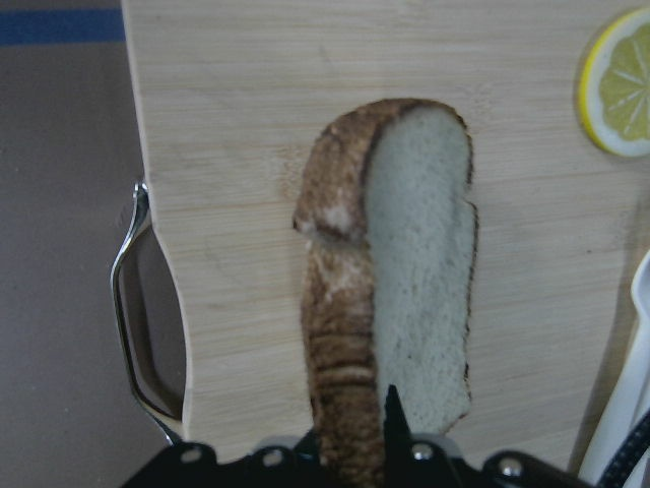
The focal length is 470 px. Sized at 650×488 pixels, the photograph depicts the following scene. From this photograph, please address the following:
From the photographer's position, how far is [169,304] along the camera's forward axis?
0.603ft

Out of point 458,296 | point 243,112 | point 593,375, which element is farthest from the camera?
point 593,375

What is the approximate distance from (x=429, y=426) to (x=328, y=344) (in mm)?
104

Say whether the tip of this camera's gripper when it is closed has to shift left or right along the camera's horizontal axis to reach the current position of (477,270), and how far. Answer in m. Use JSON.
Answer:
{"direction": "right", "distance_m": 0.052}

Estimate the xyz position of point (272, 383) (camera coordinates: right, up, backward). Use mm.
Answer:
(-22, -55, -188)

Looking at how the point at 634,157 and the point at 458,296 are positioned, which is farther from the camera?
the point at 634,157

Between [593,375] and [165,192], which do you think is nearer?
[165,192]

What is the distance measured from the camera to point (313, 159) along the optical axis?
12.5 cm

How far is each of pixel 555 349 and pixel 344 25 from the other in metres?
0.172

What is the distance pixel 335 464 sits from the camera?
0.347 ft

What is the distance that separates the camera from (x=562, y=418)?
0.237 m

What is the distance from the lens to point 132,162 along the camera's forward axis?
167 millimetres

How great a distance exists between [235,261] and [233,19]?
0.081 m

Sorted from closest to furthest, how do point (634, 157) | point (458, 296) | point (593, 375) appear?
point (458, 296) → point (634, 157) → point (593, 375)

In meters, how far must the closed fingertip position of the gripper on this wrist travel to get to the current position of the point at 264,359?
0.045

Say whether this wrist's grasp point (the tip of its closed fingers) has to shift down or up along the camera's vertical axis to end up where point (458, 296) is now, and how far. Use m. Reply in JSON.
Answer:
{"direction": "up", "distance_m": 0.038}

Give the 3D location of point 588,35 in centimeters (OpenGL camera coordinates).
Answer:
(10.3, 8.2, -18.5)

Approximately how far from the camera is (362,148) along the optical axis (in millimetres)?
117

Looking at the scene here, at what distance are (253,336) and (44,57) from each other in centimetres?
11.8

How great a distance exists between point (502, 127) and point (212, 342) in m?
0.140

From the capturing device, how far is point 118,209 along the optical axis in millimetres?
170

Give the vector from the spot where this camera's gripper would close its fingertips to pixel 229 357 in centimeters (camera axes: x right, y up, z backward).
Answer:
(-4.9, 1.4, -2.1)

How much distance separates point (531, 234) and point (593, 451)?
13.0cm

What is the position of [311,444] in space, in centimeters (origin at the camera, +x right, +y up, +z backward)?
(-0.4, -5.0, -11.7)

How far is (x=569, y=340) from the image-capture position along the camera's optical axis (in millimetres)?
224

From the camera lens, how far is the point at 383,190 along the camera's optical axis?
0.127 m
